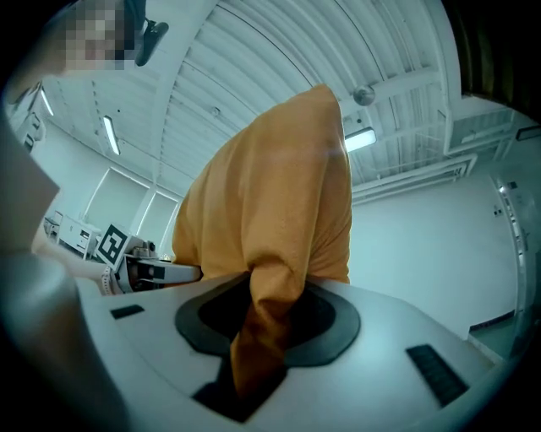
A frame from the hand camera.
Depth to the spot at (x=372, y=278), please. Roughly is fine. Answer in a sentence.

I'd say 5 feet.

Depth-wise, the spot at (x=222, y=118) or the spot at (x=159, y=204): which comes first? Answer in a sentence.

The spot at (x=222, y=118) is nearer the lens.

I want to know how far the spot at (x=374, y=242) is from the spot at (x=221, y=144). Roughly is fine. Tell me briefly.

Roughly 10 feet.

